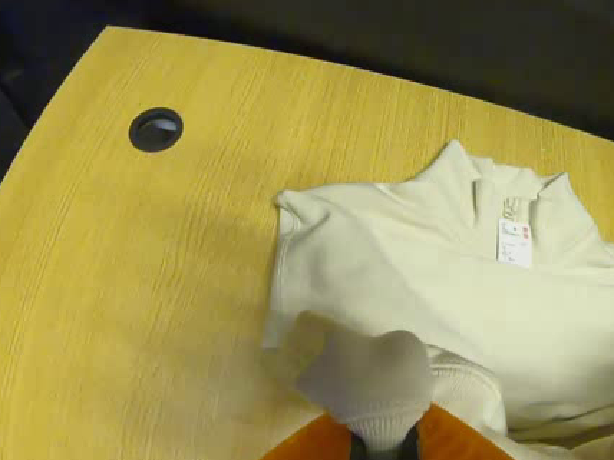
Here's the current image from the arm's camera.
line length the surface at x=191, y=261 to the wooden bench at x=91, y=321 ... 95 millimeters
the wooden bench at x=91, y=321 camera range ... 312 millimeters
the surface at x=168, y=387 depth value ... 294 millimeters
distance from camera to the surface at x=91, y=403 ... 286 millimeters
